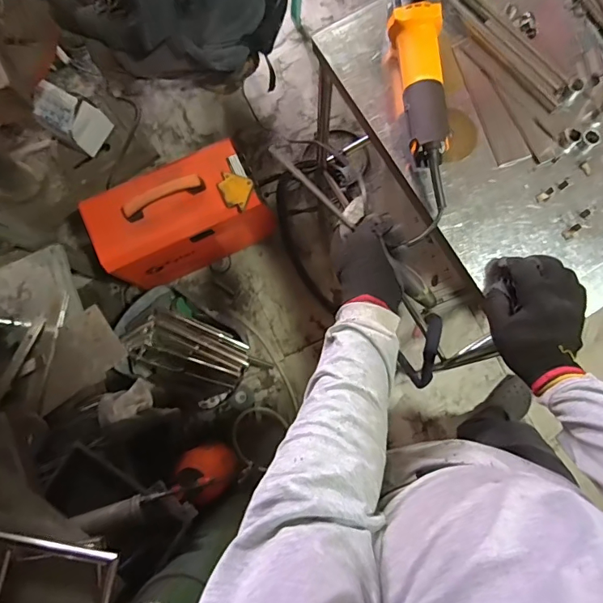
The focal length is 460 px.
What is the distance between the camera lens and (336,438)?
412 mm

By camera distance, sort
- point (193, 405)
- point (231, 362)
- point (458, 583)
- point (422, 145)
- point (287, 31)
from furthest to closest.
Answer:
1. point (287, 31)
2. point (193, 405)
3. point (231, 362)
4. point (422, 145)
5. point (458, 583)

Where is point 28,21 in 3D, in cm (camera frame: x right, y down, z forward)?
(-68.8, -71.1, 118.1)

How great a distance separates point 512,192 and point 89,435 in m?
1.017

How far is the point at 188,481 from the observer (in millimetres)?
1210

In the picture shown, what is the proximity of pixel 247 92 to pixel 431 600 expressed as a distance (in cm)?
169.1

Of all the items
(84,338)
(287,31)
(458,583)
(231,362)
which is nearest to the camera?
(458,583)

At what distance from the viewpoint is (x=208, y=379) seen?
4.191 ft

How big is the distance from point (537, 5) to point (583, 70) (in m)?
0.122

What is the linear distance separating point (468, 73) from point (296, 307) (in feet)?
3.172

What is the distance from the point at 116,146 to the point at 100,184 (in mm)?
137

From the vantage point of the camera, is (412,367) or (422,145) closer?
(422,145)

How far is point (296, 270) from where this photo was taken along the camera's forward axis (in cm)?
146.5

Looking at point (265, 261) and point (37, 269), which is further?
point (265, 261)

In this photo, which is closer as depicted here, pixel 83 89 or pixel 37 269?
pixel 37 269

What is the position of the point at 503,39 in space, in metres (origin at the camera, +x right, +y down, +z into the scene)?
(0.297, -0.386, 0.637)

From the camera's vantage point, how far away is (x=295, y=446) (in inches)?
16.38

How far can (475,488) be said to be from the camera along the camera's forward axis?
389mm

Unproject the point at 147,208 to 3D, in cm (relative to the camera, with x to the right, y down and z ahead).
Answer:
(-39.2, -24.1, 119.2)

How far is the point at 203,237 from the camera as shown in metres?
1.302

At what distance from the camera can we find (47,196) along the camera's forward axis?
153.5 cm

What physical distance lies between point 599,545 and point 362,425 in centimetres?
20.0

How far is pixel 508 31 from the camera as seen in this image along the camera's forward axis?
63.9cm
